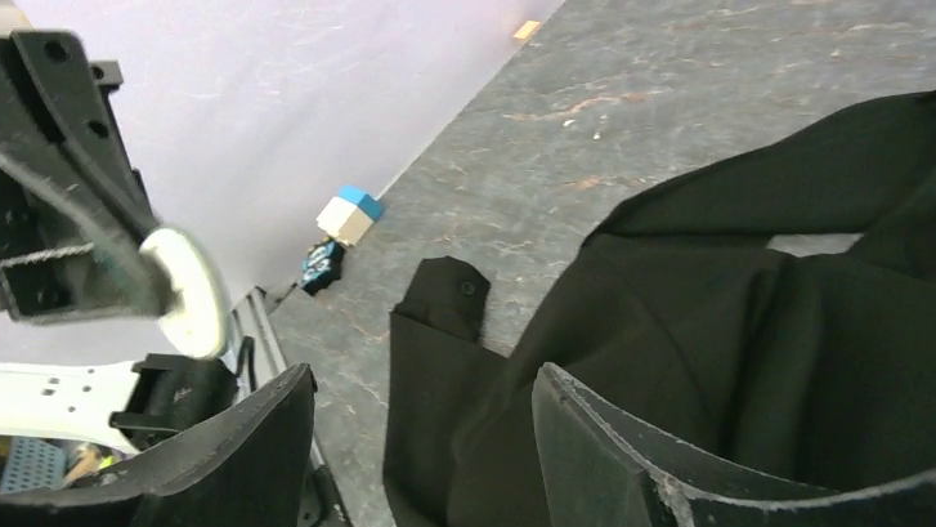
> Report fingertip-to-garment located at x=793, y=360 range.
~0.163 metres
